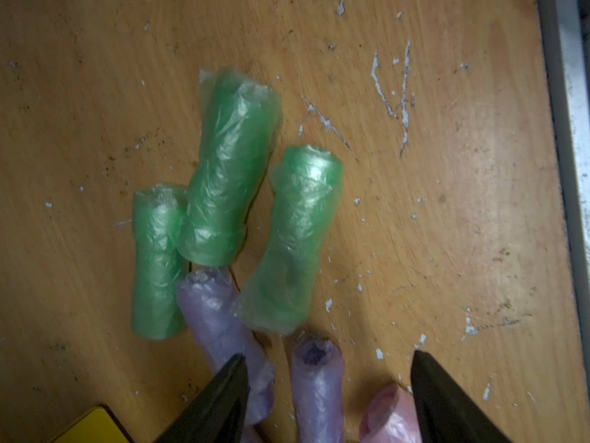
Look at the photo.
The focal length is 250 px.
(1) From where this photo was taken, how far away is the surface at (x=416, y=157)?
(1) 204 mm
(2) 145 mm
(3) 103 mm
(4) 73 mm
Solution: 2
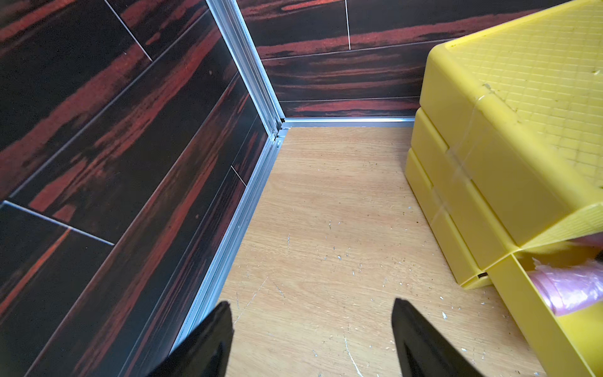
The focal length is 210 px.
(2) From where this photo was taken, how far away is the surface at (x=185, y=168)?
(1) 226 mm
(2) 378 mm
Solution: 2
